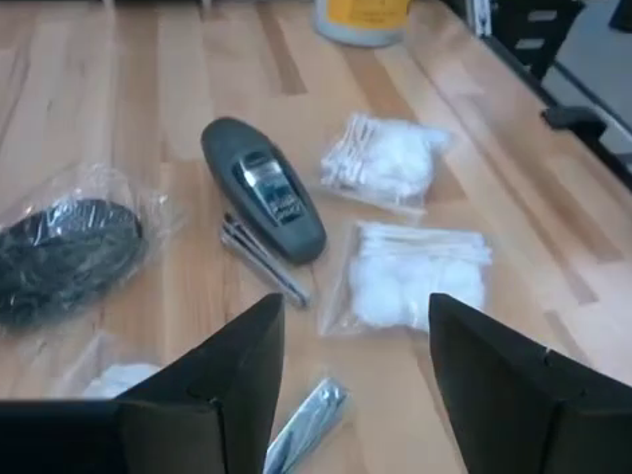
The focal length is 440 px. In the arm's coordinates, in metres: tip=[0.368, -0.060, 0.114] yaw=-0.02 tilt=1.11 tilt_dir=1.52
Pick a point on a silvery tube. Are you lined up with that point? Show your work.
Silvery tube: at (301, 423)
Going straight down, the gripper lands at: (329, 463)
Offset right in the picture ~ -0.013 m
Offset up in the picture ~ 0.017 m
Picture right, in the arm's axes = (cos(yaw), sin(yaw)) = (cos(-0.02), sin(-0.02)) = (1.000, -0.020)
Picture up, in the arm's axes = (-sin(yaw), cos(yaw)) = (0.020, 1.000)
Move = offset right * picture right + offset up * picture up = -0.013 * (1.000, -0.020) + 0.017 * (0.020, 1.000) = (-0.013, 0.017) m
Goal = tip + move = (0.368, -0.060) + (-0.013, 0.017) = (0.355, -0.043) m
Distance to move = sqrt((-0.013)**2 + 0.017**2) = 0.021 m
Lined up (within 0.02 m)? 0.021 >= 0.02, so no
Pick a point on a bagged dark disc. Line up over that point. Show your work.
Bagged dark disc: at (54, 253)
Going straight down, the gripper lands at: (329, 463)
Offset right in the picture ~ -0.161 m
Offset up in the picture ~ 0.106 m
Picture right, in the arm's axes = (cos(yaw), sin(yaw)) = (cos(-0.02), sin(-0.02)) = (1.000, -0.020)
Picture up, in the arm's axes = (-sin(yaw), cos(yaw)) = (0.020, 1.000)
Move = offset right * picture right + offset up * picture up = -0.161 * (1.000, -0.020) + 0.106 * (0.020, 1.000) = (-0.159, 0.109) m
Goal = tip + move = (0.368, -0.060) + (-0.159, 0.109) = (0.209, 0.049) m
Distance to move = sqrt((-0.159)**2 + 0.109**2) = 0.193 m
Lined up to begin with (within 0.02 m)? 0.193 >= 0.02, so no
